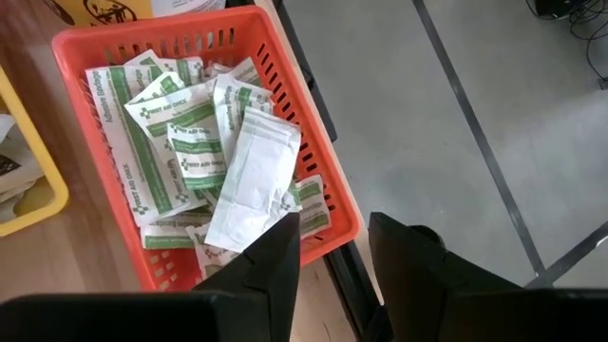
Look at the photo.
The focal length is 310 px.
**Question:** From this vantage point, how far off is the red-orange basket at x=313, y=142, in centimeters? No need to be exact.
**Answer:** 19cm

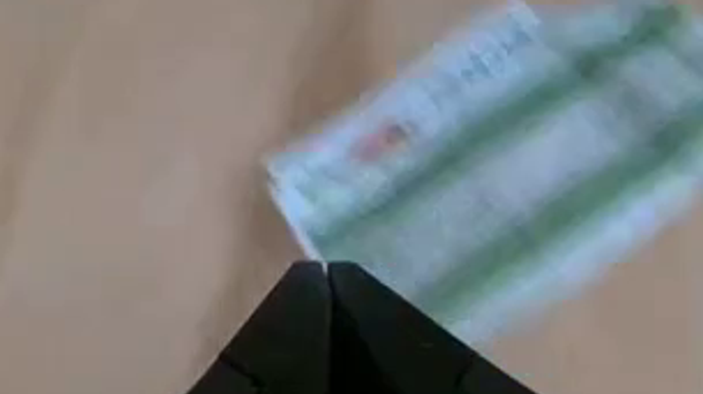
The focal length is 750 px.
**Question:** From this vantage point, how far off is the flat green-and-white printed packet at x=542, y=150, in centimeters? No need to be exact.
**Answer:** 14cm

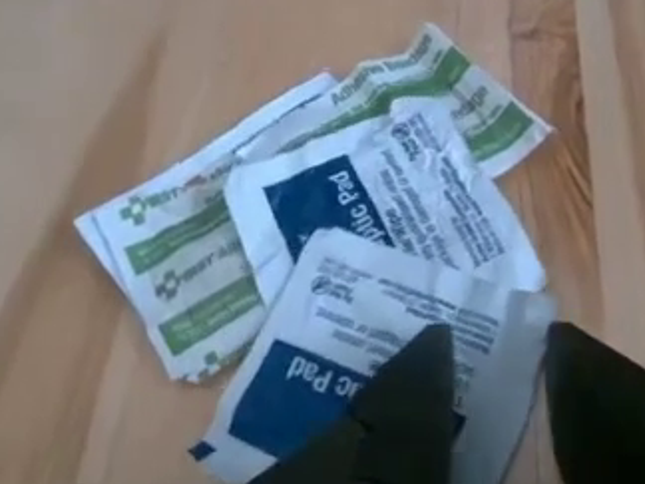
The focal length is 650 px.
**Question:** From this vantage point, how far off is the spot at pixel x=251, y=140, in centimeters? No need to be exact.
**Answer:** 14cm

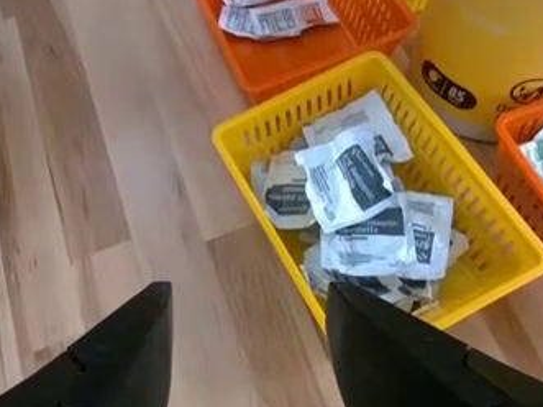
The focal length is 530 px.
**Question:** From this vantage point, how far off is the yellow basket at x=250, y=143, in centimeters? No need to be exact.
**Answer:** 32cm

